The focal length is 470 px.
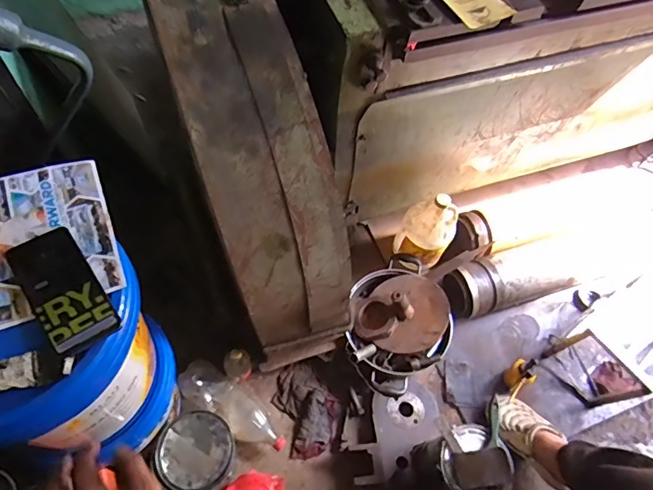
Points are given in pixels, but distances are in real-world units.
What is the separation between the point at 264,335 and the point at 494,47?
80.8 centimetres

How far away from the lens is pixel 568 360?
1401 millimetres

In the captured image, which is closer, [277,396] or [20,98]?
[20,98]

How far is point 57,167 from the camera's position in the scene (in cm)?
67.0

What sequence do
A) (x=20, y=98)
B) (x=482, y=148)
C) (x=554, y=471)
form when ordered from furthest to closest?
1. (x=482, y=148)
2. (x=554, y=471)
3. (x=20, y=98)

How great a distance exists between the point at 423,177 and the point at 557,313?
63.0 centimetres

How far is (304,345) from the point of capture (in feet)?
3.929

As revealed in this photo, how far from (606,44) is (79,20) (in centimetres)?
207.6

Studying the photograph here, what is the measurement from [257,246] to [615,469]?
2.114 ft

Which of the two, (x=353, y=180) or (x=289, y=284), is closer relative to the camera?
(x=289, y=284)

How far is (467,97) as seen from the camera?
3.628 feet

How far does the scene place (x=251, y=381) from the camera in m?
1.304

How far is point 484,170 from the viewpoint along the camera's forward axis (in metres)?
1.432

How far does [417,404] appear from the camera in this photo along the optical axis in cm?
130.5

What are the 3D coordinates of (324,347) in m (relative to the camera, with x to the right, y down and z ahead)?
(-0.005, 0.279, 1.304)

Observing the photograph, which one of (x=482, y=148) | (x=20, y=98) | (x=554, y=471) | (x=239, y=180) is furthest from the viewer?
(x=482, y=148)

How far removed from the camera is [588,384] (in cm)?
139.8

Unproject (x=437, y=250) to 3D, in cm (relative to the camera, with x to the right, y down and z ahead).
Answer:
(33.2, 1.4, 141.8)

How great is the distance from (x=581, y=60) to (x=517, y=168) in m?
0.378

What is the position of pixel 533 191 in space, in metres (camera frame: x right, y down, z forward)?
(0.771, -0.200, 1.771)

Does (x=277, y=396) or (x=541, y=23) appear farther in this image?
(x=277, y=396)

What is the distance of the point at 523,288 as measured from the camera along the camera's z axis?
1.397 m

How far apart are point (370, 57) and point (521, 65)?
1.382 feet
